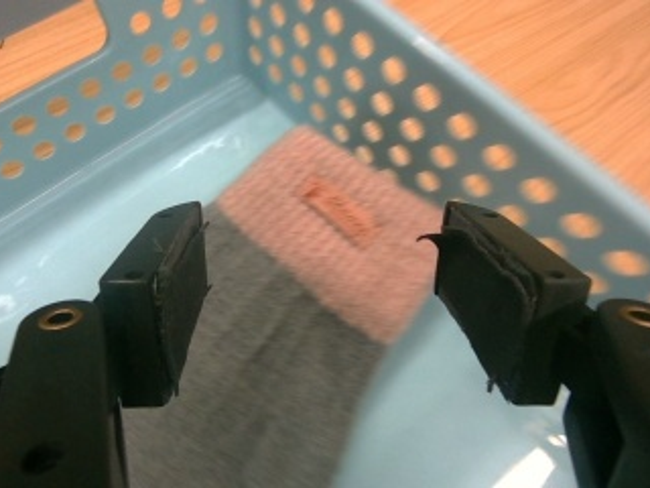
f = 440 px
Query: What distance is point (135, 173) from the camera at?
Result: 20.4 centimetres from the camera.
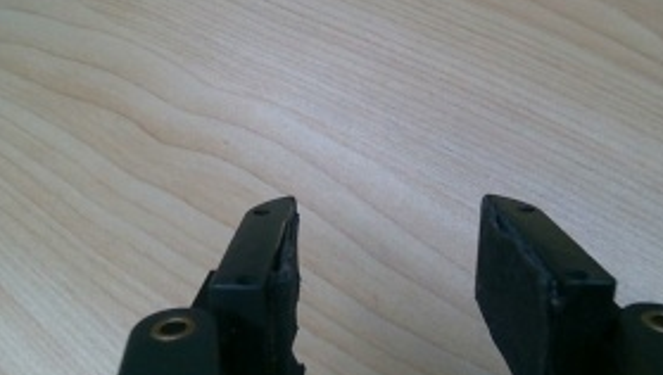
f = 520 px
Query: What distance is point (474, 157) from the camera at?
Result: 16.6 centimetres from the camera.
